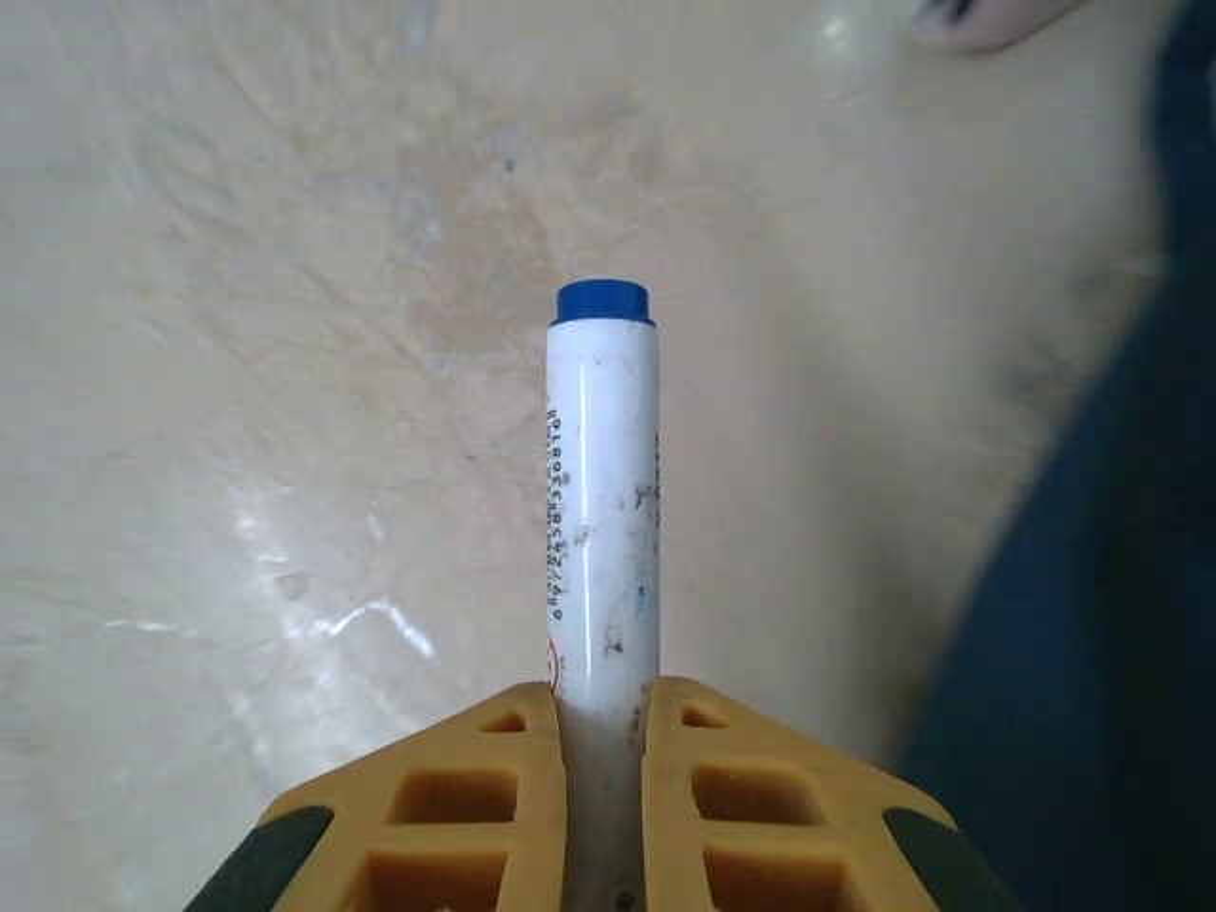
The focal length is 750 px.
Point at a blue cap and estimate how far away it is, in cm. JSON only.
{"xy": [603, 303], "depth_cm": 8.8}
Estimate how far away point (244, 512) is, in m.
0.190
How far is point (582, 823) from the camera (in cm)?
8.2
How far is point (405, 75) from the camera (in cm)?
21.4
